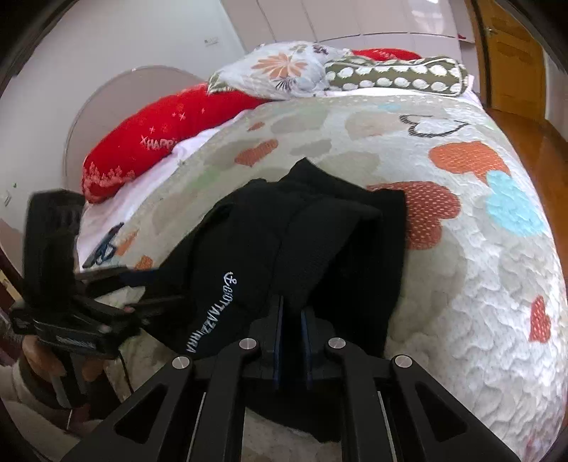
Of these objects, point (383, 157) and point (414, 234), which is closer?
point (414, 234)

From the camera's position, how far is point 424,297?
0.425 ft

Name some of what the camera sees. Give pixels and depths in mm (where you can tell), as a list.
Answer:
- blue strap (103, 249): 380 mm
- pants (320, 249): 131 mm
- wooden floor (525, 124)

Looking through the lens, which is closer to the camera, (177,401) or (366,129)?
(177,401)

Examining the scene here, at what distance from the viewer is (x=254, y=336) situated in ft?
0.278

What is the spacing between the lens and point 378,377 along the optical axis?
0.205 feet

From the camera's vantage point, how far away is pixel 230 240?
162mm

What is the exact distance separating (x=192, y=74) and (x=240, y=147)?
1.795 m

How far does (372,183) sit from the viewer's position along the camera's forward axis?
21.2cm

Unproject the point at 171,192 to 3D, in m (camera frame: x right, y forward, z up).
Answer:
(-0.253, 0.413, 0.113)

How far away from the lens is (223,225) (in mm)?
176

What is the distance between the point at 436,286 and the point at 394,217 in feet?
0.211

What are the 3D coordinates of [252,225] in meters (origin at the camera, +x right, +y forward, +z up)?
(-0.027, 0.161, 0.014)

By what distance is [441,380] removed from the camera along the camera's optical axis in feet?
0.298

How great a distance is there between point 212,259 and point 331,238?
0.091 metres

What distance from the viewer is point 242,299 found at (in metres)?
0.138

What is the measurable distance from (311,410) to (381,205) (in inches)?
6.26

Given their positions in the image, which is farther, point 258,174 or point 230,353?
point 258,174
